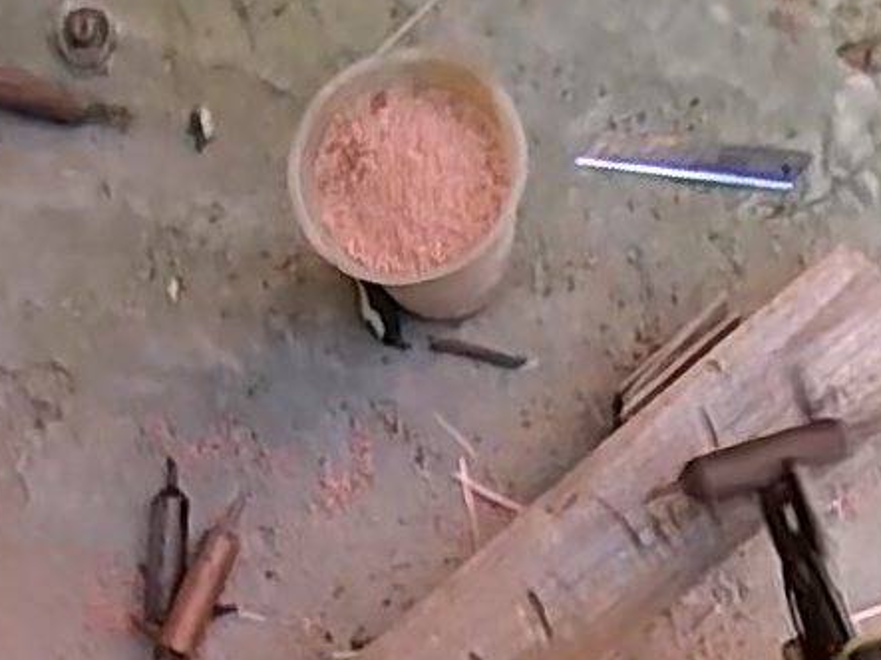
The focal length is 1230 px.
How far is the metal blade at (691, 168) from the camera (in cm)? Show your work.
Edge pixels: (579, 155), (803, 175)
True size ~ 10.5 cm
Size in the image = sqrt((803 - 579)**2 + (175 - 155)**2) = 225 px
Distance from the camera = focal length * true size / size in the image = 1230 * 10.5 / 225 = 57.4 cm
